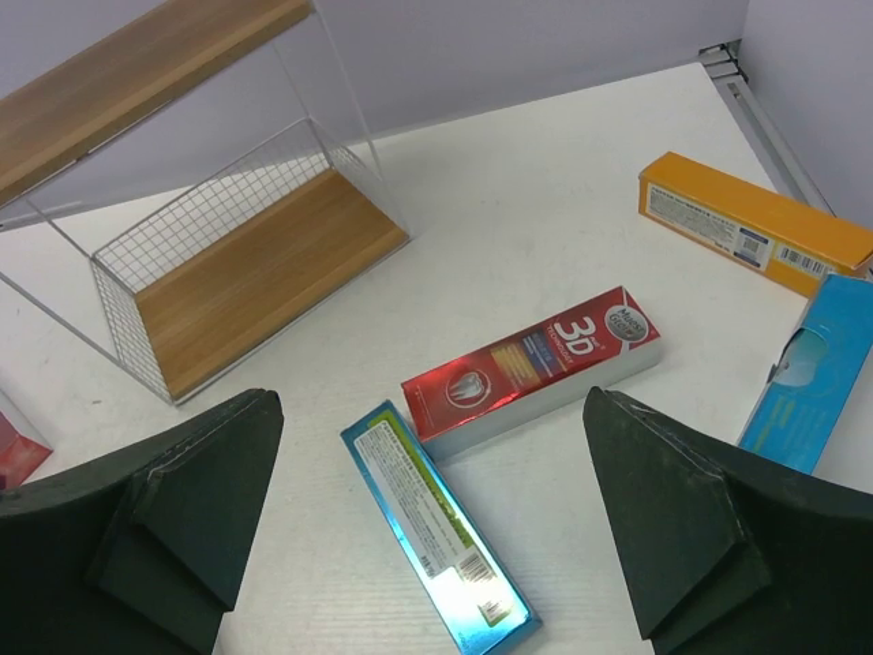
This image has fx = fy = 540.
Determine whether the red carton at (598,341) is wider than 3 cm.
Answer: yes
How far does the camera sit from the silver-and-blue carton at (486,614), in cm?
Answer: Roughly 31.4 cm.
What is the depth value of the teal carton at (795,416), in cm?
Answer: 32.3 cm.
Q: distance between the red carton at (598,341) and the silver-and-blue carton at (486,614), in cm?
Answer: Looks like 20.3 cm.
